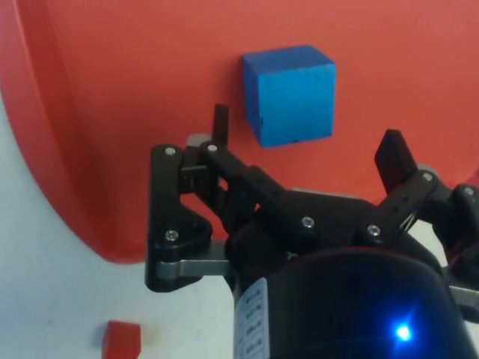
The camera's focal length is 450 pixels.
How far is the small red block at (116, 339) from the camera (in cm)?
39.1
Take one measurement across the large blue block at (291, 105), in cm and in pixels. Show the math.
Actual span ≈ 6.4 cm
Edges: (286, 48), (295, 142)
Span in pixels = √((295 - 286)² + (142 - 48)²) = 94 px
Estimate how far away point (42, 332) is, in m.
0.41
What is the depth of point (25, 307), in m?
0.39
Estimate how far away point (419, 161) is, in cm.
39.0
